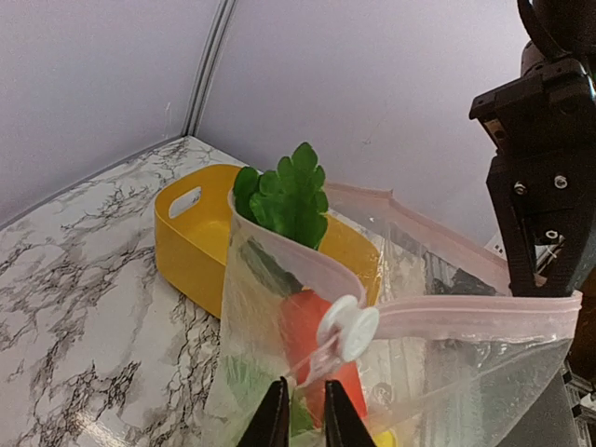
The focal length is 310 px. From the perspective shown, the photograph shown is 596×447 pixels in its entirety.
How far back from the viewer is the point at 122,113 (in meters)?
0.534

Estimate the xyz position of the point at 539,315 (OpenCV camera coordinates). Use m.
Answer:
(0.087, 0.031, 0.091)

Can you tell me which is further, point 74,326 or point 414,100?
point 414,100

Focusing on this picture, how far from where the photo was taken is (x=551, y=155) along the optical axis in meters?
0.110

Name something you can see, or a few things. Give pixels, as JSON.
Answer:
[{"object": "zipper", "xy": [466, 317]}, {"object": "white slider", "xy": [347, 327]}]

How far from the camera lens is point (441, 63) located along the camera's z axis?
0.567 metres

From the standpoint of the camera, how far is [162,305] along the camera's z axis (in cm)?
38.5

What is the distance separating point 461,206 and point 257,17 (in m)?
0.675

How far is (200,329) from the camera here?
0.385 m

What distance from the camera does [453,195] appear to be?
696 mm

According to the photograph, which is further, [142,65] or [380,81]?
[380,81]

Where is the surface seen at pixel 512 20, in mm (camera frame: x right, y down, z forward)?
(441, -444, 460)

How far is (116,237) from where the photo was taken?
1.429ft

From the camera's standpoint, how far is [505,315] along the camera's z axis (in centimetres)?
7.4

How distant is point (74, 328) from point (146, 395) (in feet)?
0.408

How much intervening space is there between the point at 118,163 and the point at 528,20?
2.260 ft

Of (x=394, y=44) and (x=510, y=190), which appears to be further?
(x=394, y=44)

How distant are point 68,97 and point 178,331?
41.5 cm
